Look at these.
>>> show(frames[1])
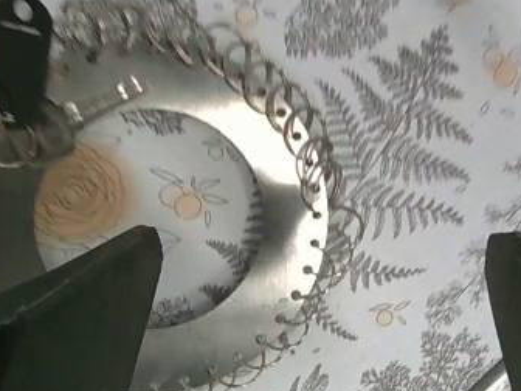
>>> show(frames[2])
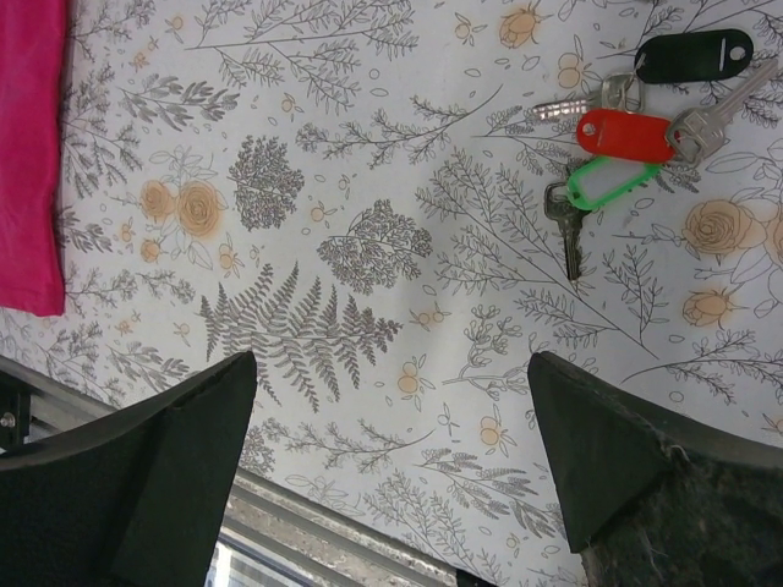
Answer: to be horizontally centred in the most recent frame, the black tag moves left.
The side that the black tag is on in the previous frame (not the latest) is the left.
